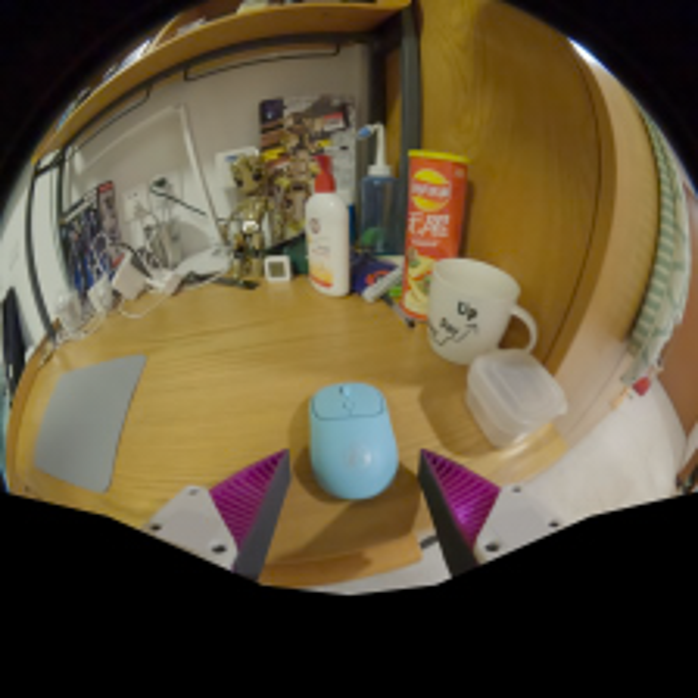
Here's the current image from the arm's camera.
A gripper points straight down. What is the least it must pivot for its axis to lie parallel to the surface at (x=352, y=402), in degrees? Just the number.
81
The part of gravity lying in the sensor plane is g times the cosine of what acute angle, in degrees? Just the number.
40
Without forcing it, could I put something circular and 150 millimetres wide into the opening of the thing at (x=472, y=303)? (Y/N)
N.
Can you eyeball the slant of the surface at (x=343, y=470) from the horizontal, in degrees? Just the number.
13
